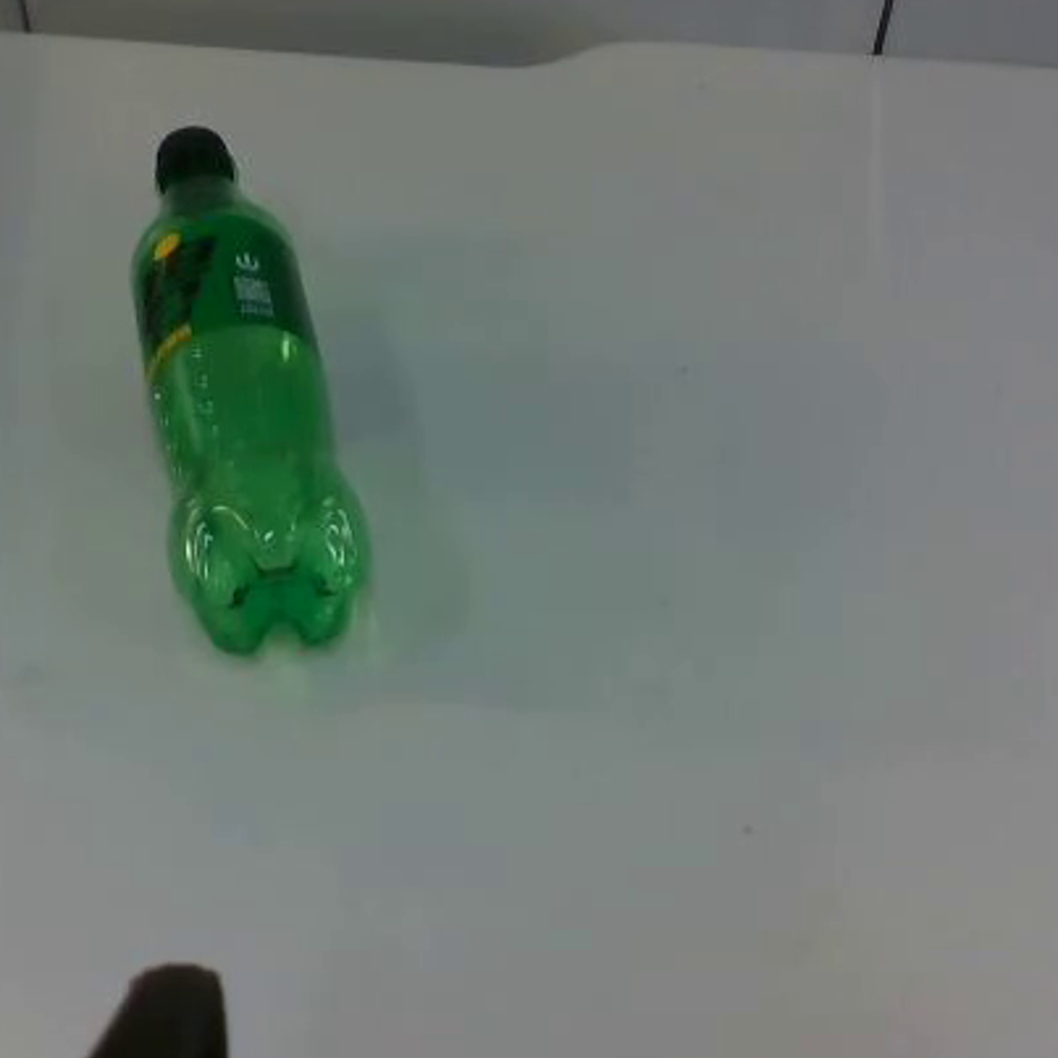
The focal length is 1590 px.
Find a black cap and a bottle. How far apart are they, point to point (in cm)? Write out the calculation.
Black cap: at (195, 153), depth ≈ 60.7 cm
Bottle: at (263, 529), depth ≈ 47.8 cm
Offset across the image ≈ 15.3 cm
Depth offset = 60.7 - 47.8 = 12.9 cm
Distance = sqrt(offset across the image^2 + depth offset^2) = sqrt(15.3^2 + 12.9^2) = 20.0 cm
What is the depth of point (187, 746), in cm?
48.5
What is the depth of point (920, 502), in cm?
53.6
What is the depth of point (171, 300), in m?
0.539
